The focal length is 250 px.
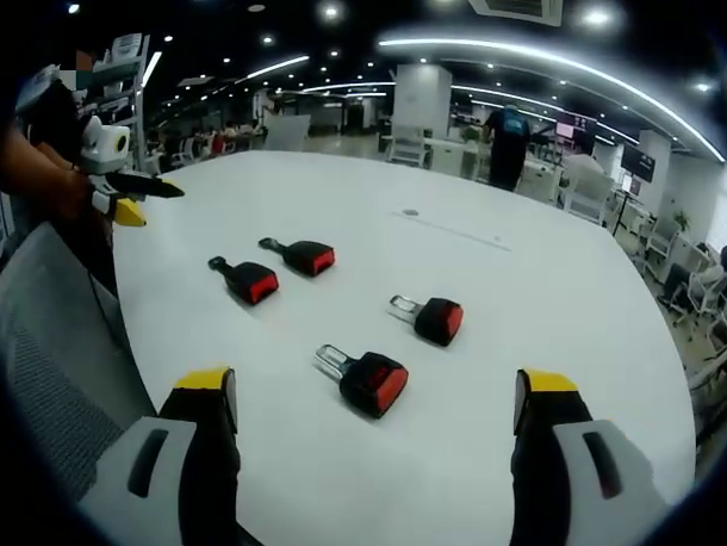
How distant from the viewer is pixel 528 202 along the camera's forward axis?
96.5cm

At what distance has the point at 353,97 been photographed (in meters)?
5.180

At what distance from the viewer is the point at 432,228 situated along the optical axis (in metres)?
0.579

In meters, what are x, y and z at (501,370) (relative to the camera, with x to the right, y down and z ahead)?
(0.157, 0.113, 0.243)

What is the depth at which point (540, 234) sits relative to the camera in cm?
62.7

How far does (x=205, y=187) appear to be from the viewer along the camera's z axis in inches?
34.15

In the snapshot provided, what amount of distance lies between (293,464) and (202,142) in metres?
5.946

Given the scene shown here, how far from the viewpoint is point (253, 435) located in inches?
6.80

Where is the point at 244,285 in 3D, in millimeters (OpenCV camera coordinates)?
(-154, 17, 301)

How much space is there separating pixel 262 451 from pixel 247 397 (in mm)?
59

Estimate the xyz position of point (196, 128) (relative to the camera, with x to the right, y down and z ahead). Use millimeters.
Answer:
(-4226, -3574, 4493)

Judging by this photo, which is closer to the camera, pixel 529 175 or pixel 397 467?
pixel 397 467

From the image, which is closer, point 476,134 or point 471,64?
point 476,134

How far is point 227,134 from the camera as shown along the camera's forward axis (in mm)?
4137

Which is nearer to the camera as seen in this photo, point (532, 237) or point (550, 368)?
point (550, 368)

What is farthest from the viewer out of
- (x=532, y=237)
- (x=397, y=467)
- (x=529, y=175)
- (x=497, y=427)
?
(x=529, y=175)

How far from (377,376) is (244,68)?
7.114 meters

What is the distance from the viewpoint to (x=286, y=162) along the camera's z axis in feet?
4.163

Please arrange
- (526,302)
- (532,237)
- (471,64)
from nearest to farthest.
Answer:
1. (526,302)
2. (532,237)
3. (471,64)

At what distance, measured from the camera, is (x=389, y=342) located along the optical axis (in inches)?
11.06

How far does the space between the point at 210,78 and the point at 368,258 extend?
728.9 centimetres

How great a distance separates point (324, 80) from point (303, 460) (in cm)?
724.8

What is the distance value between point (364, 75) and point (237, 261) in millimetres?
6526
